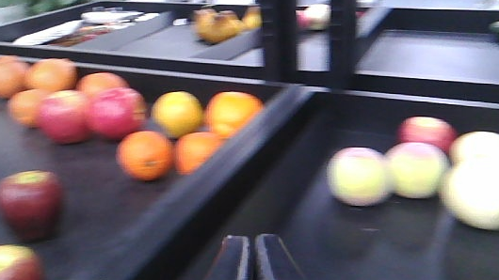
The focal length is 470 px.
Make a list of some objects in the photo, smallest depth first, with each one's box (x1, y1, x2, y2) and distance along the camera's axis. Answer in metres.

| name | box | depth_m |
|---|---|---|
| pink and yellow apple | [327, 148, 391, 206] | 0.609 |
| pink and yellow apple | [385, 142, 449, 198] | 0.621 |
| orange fruit | [174, 132, 223, 175] | 0.675 |
| orange fruit | [117, 131, 173, 181] | 0.685 |
| red apple | [397, 117, 458, 152] | 0.690 |
| orange fruit | [205, 91, 264, 138] | 0.776 |
| red apple | [87, 87, 147, 140] | 0.809 |
| red apple | [38, 90, 91, 144] | 0.815 |
| yellow fruit | [151, 91, 203, 138] | 0.817 |
| orange fruit | [8, 89, 50, 128] | 0.905 |
| orange fruit | [76, 72, 129, 97] | 0.926 |
| orange fruit | [25, 58, 77, 92] | 1.029 |

